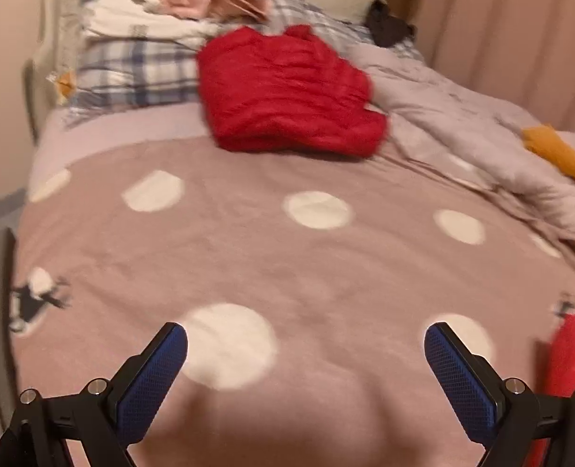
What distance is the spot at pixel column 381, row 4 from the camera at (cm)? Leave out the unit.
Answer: 79.9
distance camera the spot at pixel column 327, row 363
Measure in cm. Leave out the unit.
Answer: 17.3
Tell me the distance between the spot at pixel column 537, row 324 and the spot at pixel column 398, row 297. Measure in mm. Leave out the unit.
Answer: 168
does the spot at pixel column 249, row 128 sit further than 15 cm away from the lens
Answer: Yep
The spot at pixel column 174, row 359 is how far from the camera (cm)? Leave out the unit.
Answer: 9.4
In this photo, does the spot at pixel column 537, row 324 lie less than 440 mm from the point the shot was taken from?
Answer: Yep
